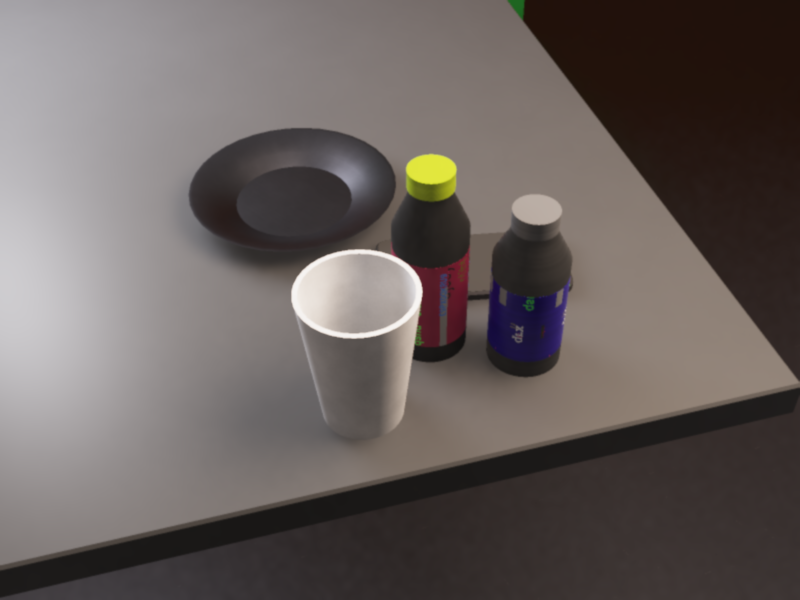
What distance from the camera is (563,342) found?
697 mm

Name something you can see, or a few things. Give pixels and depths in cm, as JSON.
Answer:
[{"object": "plate", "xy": [292, 189], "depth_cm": 82.4}, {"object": "bottle", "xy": [529, 289], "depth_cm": 62.0}]

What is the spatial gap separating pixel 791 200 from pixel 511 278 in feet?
5.38

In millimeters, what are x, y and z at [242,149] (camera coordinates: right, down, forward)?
(-132, -126, 847)

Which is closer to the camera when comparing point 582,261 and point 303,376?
point 303,376

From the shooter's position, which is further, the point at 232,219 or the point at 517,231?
the point at 232,219

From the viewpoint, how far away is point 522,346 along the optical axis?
654 millimetres

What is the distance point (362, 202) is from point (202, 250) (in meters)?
0.13

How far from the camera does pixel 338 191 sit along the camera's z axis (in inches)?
32.34

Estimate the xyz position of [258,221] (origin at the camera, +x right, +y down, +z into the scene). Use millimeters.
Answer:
(-111, -62, 794)

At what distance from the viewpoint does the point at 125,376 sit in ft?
2.23

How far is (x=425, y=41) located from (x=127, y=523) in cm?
60.1

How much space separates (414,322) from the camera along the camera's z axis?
582 millimetres

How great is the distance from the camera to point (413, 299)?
0.60 metres

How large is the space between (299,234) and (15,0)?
0.53 meters

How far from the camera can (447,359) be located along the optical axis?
687mm

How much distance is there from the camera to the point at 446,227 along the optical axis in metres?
0.61

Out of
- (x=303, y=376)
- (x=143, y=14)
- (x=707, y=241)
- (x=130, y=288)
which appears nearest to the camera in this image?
(x=303, y=376)
